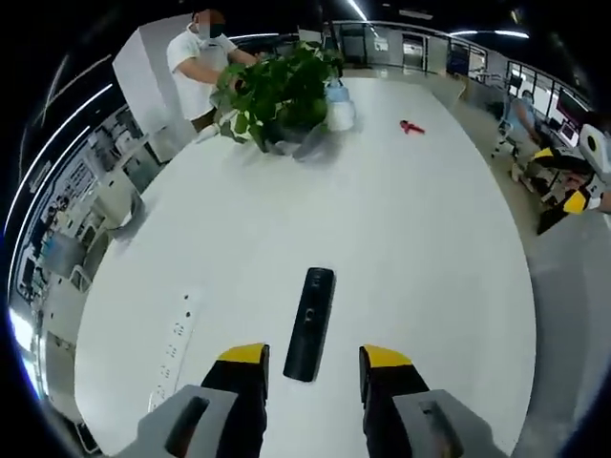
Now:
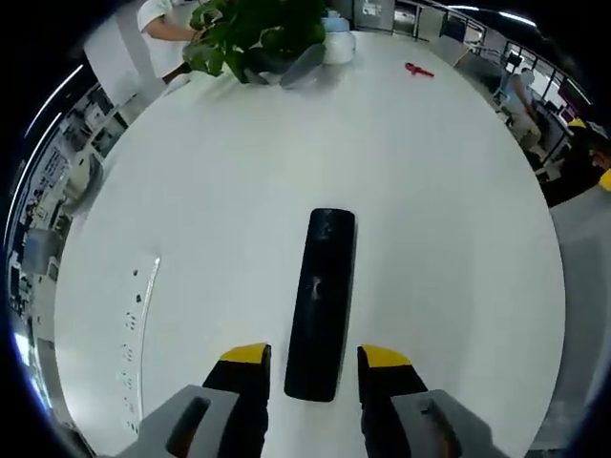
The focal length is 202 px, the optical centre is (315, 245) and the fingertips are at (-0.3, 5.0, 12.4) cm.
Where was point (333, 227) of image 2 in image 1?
[321, 279]
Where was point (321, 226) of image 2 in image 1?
[313, 278]
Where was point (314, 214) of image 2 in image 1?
[310, 270]
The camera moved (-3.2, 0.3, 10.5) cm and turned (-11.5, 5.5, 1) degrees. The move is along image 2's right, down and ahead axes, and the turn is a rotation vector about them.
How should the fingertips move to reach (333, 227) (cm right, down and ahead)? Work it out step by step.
In image 1: (321, 279)
Lens distortion: small
Corrected for the turn = (321, 279) rotated by (11.5, -5.5, -1) degrees = (302, 238)
Shift in x = 302 - 333 = -31 px
Pixels from centre = 302 - 315 = -13 px
Depth = (focal length * move right - pixels from centre * move ahead) / shift = (202 * (-3.2) - (-13) * 10.5) / (-31) = (-646.4 - (-136.5)) / (-31) = -509.9 / (-31) = 16.4 cm
Right of the camera = (x - centre x) * depth / focal length = (333 - 315) * 16.4 / 202 = 1.5 cm
Down from the camera = (y - centre y) * depth / focal length = (227 - 245) * 16.4 / 202 = -1.5 cm
Offset = (right, down, depth) - fingertips = (1.5, -1.5, 16.4) - (-0.3, 5.0, 12.4) = (1.8, -6.5, 4.0) cm
Is that point where the fingertips would close? no
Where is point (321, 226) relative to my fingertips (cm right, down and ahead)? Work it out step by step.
In image 1: (313, 278)
Lens distortion: small
Corrected for the turn = (313, 278) rotated by (11.5, -5.5, -1) degrees = (294, 237)
Shift in x = 294 - 321 = -27 px
Pixels from centre = 294 - 315 = -21 px
Depth = (focal length * move right - pixels from centre * move ahead) / shift = (202 * (-3.2) - (-21) * 10.5) / (-27) = (-646.4 - (-220.5)) / (-27) = -425.9 / (-27) = 15.8 cm
Right of the camera = (x - centre x) * depth / focal length = (321 - 315) * 15.8 / 202 = 0.5 cm
Down from the camera = (y - centre y) * depth / focal length = (226 - 245) * 15.8 / 202 = -1.5 cm
Offset = (right, down, depth) - fingertips = (0.5, -1.5, 15.8) - (-0.3, 5.0, 12.4) = (0.8, -6.5, 3.4) cm
Is that point where the fingertips would close? no
